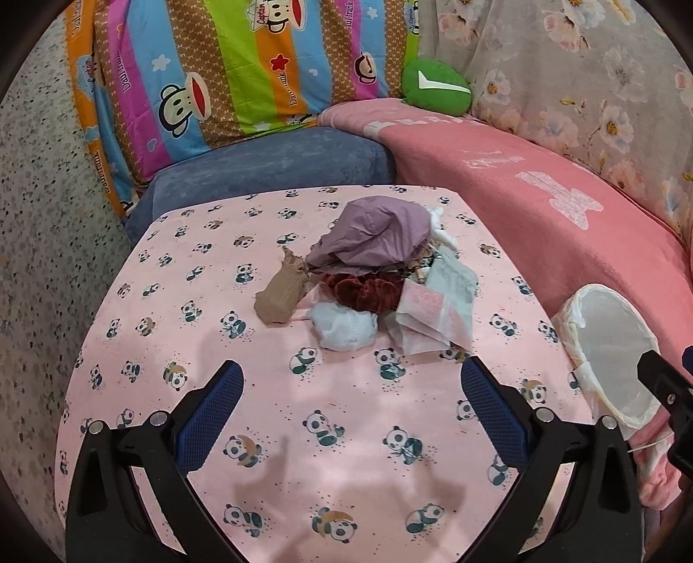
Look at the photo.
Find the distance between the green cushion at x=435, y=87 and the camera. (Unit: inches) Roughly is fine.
37
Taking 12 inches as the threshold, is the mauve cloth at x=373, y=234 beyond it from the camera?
no
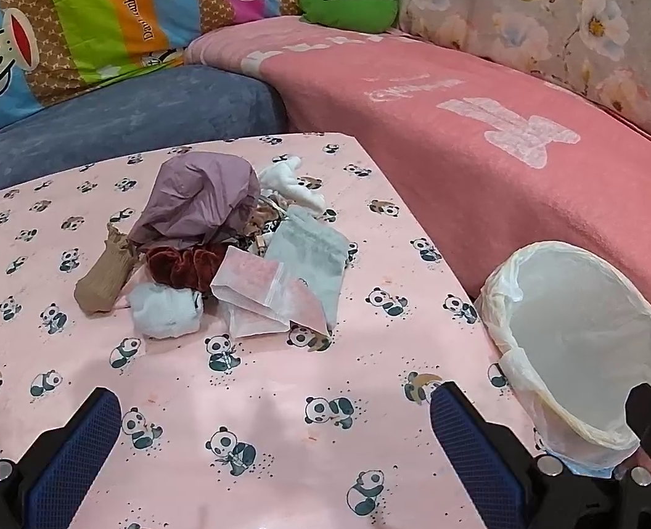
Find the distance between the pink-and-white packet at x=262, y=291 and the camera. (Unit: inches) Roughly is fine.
10
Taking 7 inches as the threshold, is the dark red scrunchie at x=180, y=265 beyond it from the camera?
yes
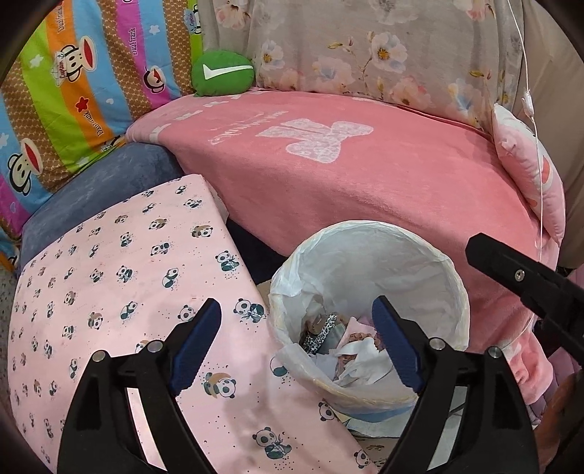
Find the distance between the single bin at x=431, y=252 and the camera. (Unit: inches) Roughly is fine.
11
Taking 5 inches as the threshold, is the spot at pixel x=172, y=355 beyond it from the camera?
no
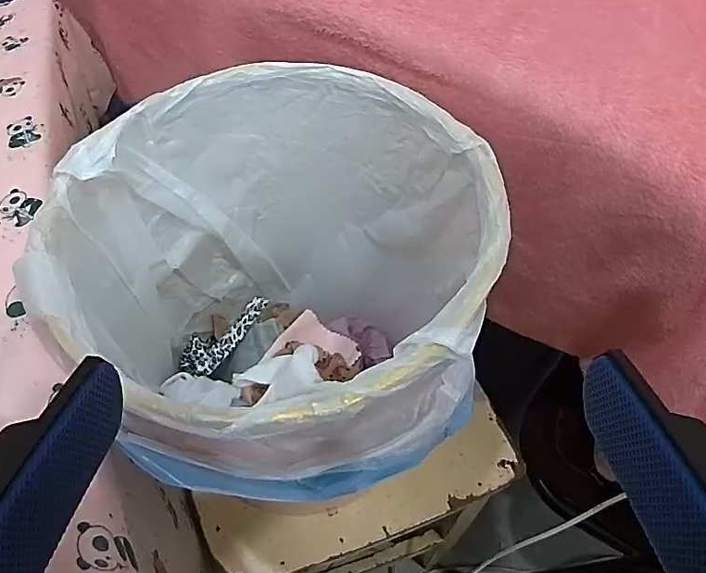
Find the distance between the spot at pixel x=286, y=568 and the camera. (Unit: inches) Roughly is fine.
16
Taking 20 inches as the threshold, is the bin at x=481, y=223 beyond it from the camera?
no
